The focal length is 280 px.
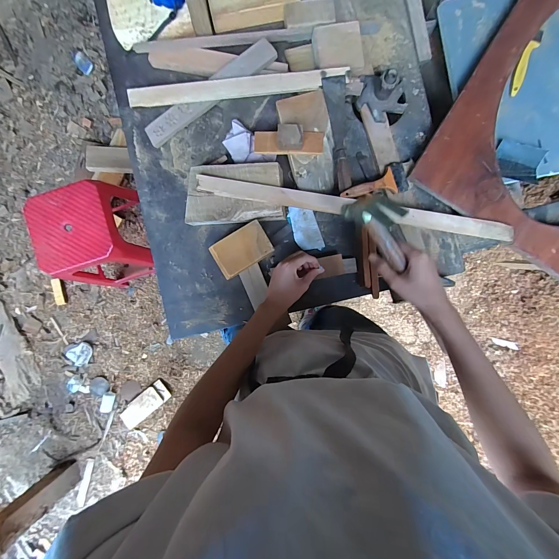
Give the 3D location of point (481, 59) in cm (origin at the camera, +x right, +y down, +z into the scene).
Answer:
(41.4, -45.0, 57.3)

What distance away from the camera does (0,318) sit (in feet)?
4.459

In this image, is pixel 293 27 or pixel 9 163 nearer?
pixel 293 27

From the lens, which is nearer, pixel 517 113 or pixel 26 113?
pixel 517 113

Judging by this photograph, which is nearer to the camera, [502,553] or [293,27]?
[502,553]

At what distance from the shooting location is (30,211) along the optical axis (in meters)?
0.921

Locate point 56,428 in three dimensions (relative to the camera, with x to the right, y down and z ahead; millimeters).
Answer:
(-1091, 726, 1368)

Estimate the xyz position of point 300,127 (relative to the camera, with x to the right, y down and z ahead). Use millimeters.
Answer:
(39, -284, 524)

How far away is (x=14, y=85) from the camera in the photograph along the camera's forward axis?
56.26 inches

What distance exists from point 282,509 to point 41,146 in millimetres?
1896

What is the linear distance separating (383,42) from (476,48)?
19.7cm

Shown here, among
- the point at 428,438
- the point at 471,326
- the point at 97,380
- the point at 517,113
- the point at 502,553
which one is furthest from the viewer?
the point at 97,380

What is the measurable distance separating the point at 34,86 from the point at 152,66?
4.539ft

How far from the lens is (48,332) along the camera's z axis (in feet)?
4.531

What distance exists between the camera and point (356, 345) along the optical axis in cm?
45.7

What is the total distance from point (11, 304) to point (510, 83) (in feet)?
6.670

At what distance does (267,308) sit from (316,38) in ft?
1.815

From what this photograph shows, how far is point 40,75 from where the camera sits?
1416 millimetres

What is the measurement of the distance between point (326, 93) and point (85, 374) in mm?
1555

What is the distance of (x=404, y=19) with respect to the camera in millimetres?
602

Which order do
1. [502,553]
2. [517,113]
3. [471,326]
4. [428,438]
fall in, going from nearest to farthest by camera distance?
[502,553], [428,438], [517,113], [471,326]

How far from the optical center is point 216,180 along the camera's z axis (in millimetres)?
547

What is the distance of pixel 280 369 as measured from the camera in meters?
0.414
